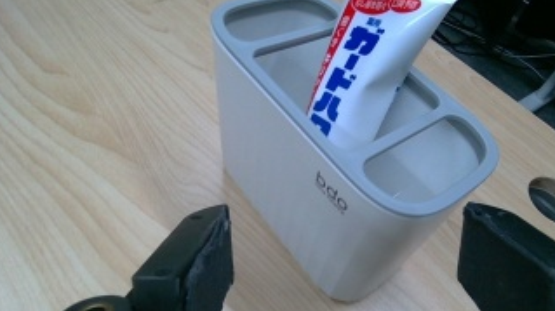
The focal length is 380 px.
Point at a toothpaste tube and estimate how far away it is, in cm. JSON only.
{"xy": [388, 21], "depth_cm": 16.5}
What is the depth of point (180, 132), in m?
0.288
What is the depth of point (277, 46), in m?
0.186
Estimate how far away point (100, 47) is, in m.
0.323
